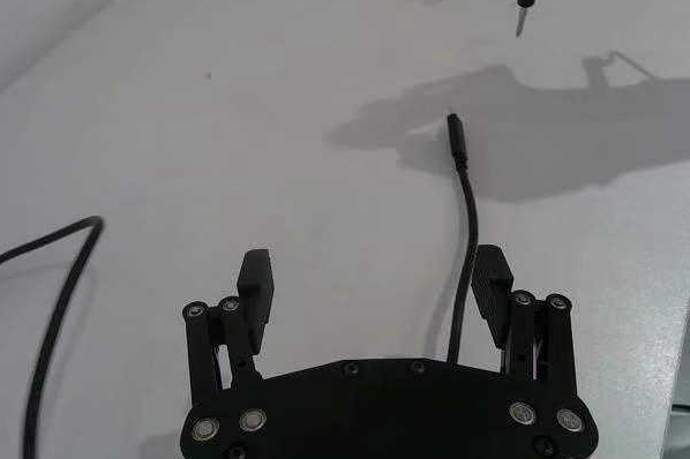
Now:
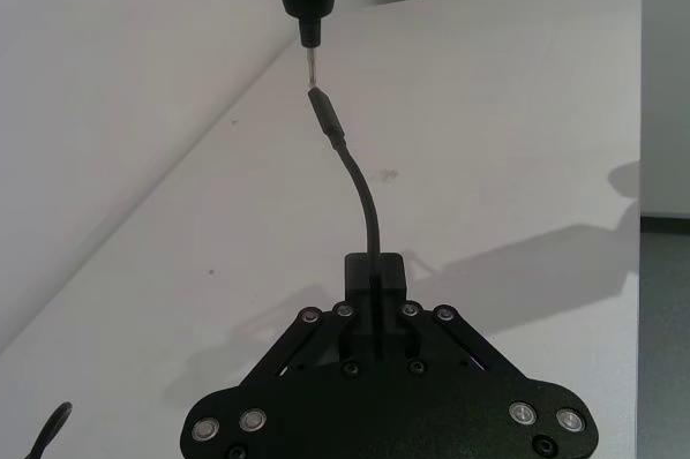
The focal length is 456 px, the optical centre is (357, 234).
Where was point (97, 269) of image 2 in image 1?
[99, 63]
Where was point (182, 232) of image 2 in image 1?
[200, 36]
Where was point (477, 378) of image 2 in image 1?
on the gripper
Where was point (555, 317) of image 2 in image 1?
[623, 175]
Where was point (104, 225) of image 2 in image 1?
[107, 17]
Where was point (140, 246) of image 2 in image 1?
[149, 44]
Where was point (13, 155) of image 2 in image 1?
out of view
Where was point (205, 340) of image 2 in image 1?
[222, 149]
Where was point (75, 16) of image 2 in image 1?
out of view
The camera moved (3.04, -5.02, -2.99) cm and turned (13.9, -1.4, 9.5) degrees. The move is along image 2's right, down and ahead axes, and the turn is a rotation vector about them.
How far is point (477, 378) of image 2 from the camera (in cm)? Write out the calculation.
In image 1: it moves with the camera, so can't triangulate
Estimated depth: about 11.8 cm
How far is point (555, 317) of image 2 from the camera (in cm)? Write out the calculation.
In image 1: (623, 175)
Lens distortion: small
Without the rotation = (623, 175) rotated by (-13.9, 1.4, -9.5) degrees = (630, 241)
Parallax in y = 241 - 317 = -76 px
Pixels from centre = 241 - 234 = 7 px
Depth = (focal length * move down - pixels from centre * move ahead) / parallax = (456 * (-5.02) - 7 * (-2.99)) / (-76) = (-2289.12 - (-20.93)) / (-76) = -2268.19 / (-76) = 29.8 cm
